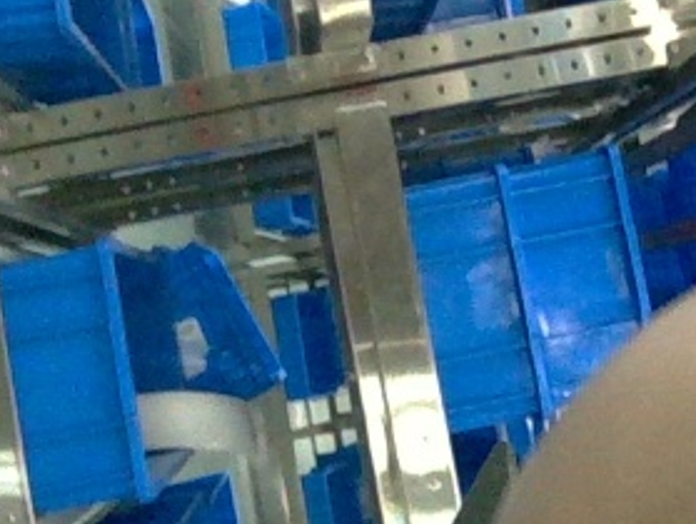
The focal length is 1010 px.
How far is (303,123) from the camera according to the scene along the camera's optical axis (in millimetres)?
1525

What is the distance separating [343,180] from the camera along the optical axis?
1.398 meters

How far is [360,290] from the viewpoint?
136.1 cm

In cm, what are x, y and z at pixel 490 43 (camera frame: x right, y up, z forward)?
(21.5, 33.1, 149.8)

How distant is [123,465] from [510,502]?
1.426 m

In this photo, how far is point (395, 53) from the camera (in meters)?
1.510

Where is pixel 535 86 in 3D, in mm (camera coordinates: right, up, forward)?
(283, 267, 1495)

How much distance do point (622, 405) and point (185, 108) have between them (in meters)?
1.526

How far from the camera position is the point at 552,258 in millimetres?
1401

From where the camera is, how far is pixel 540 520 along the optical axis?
0.072m

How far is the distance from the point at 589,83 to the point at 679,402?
1.509 m

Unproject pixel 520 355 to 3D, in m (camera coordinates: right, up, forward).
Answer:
(0.241, -0.131, 1.390)

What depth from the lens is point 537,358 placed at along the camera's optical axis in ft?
4.521

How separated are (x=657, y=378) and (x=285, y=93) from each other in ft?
4.904

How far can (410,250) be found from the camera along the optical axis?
137.8 centimetres

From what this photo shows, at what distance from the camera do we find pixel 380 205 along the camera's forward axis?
138.6cm
